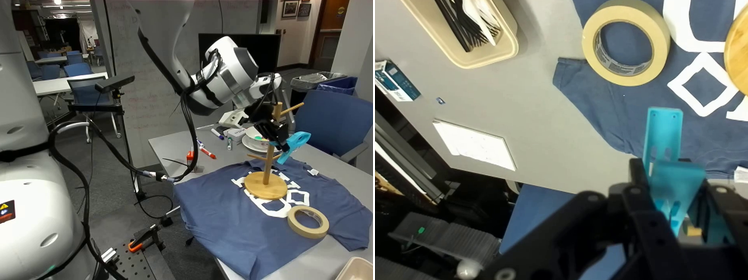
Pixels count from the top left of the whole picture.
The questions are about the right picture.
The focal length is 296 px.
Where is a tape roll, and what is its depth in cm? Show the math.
Location: (623, 12)
Endpoints: (594, 13), (660, 71)
Apparent size = √((660 − 594)² + (71 − 13)²) = 88 px
Physical size ≈ 11.1 cm
Depth = focal length × physical size ÷ apparent size = 296 × 11.1 ÷ 88 = 37.3 cm
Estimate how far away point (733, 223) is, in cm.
9.6
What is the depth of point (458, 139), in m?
0.799
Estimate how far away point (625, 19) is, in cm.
35.2
